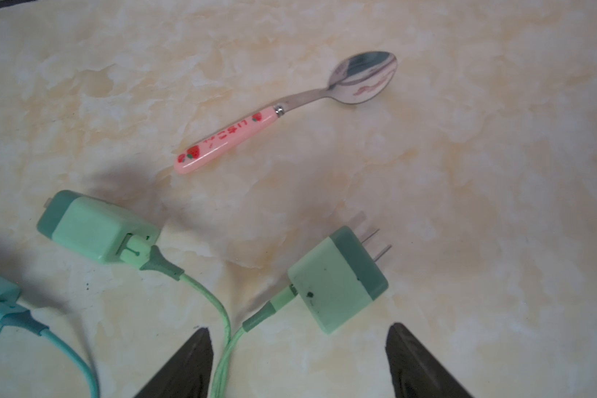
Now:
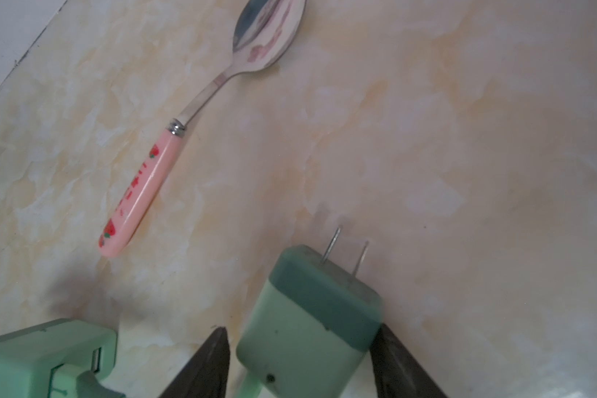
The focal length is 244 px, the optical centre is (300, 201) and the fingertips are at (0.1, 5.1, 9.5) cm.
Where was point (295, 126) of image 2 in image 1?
[355, 149]
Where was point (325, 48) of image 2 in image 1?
[389, 112]
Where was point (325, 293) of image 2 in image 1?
[363, 258]
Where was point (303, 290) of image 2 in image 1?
[349, 251]
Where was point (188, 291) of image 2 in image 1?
[236, 223]
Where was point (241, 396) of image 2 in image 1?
[278, 300]
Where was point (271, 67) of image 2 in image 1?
[353, 105]
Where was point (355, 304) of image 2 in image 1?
[378, 273]
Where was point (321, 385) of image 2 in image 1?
[342, 309]
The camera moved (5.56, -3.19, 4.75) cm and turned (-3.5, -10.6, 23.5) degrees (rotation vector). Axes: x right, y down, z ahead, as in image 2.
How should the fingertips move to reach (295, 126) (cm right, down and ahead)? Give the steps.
Same point in image 1: (355, 149)
Lens distortion: small
Corrected for the turn = (355, 149) rotated by (3.5, 10.6, -23.5) degrees = (374, 102)
Parallax in x = 374 - 295 = 79 px
Pixels from centre = 374 - 300 = 74 px
Depth = (focal length * move right - pixels from centre * move ahead) / parallax = (244 * 5.56 - 74 * 4.75) / 79 = (1356.64 - 351.5) / 79 = 1005.14 / 79 = 12.7 cm
Right of the camera ≈ -0.2 cm
Down from the camera ≈ -3.7 cm
Offset = (right, down, depth) - fingertips = (-0.2, -3.7, 12.7) - (0.1, 5.1, 9.5) = (-0.3, -8.8, 3.2) cm
Is that point where the fingertips would close? no
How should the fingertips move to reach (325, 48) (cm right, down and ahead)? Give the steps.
Same point in image 1: (389, 112)
Lens distortion: small
Corrected for the turn = (389, 112) rotated by (3.5, 10.6, -23.5) degrees = (394, 46)
Parallax in x = 394 - 325 = 69 px
Pixels from centre = 394 - 300 = 94 px
Depth = (focal length * move right - pixels from centre * move ahead) / parallax = (244 * 5.56 - 94 * 4.75) / 69 = (1356.64 - 446.5) / 69 = 910.14 / 69 = 13.2 cm
Right of the camera ≈ 1.3 cm
Down from the camera ≈ -7.7 cm
Offset = (right, down, depth) - fingertips = (1.3, -7.7, 13.2) - (0.1, 5.1, 9.5) = (1.2, -12.8, 3.7) cm
Is that point where the fingertips would close? no
